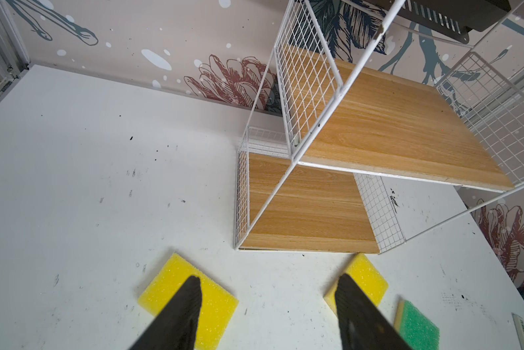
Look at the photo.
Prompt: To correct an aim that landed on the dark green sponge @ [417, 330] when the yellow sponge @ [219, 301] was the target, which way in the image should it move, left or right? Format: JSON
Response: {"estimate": "left"}

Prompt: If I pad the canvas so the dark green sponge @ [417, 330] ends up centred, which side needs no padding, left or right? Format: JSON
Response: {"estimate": "left"}

